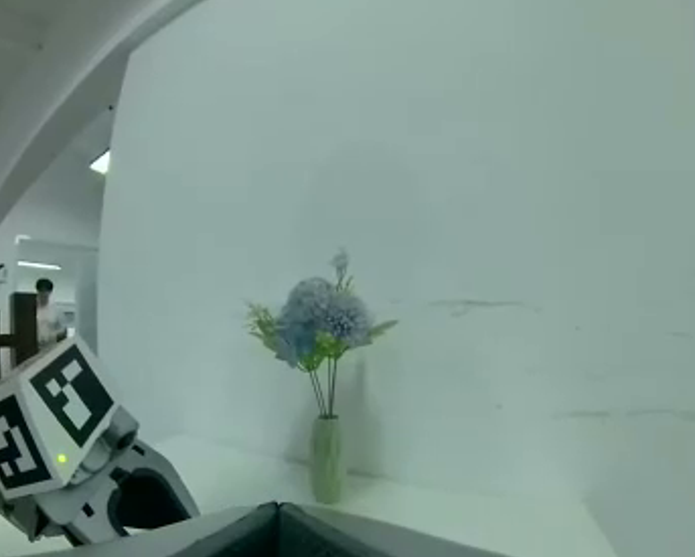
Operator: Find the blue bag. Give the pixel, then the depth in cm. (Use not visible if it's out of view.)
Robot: not visible
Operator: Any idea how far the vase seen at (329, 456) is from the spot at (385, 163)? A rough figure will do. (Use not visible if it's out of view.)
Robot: 47cm
